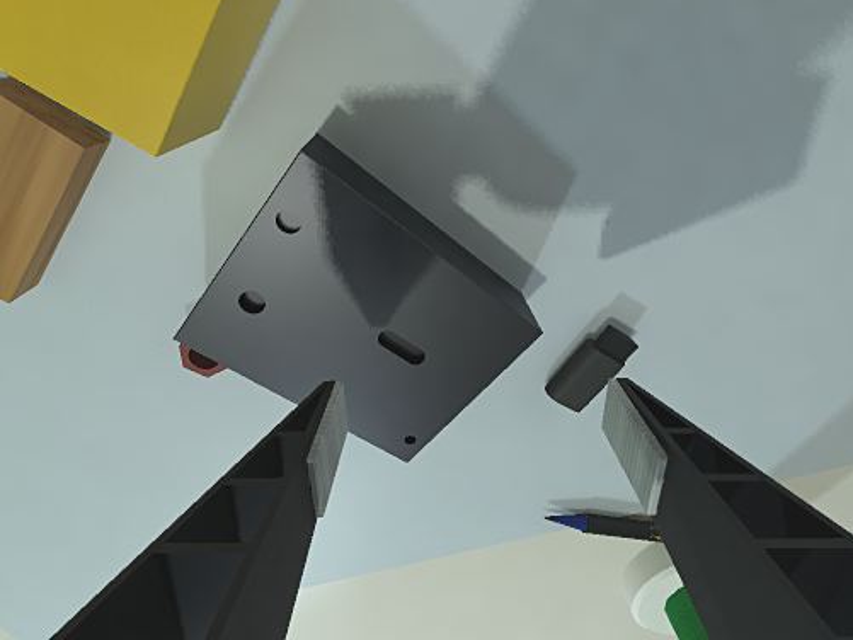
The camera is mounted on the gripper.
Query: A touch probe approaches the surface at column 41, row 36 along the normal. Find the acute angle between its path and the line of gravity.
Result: about 0°
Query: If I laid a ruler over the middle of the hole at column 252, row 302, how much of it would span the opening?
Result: about 0.9 cm
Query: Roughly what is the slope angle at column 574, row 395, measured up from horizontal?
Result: about 1°
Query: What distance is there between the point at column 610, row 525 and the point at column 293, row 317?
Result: about 23.5 cm
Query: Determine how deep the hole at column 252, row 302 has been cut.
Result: about 0.6 cm
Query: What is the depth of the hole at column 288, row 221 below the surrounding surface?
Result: about 0.4 cm
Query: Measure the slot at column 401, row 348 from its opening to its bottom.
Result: about 0.6 cm
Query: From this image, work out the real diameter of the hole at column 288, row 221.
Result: about 0.8 cm
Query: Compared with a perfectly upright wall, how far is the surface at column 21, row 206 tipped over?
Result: about 90°
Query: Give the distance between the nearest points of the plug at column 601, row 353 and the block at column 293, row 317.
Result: about 4.1 cm
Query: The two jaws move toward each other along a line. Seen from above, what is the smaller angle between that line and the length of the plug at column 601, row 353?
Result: about 57°
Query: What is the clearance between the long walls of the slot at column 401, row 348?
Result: about 0.8 cm
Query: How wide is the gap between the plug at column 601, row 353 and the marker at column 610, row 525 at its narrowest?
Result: about 8.5 cm
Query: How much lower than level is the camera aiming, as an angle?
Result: about 60°
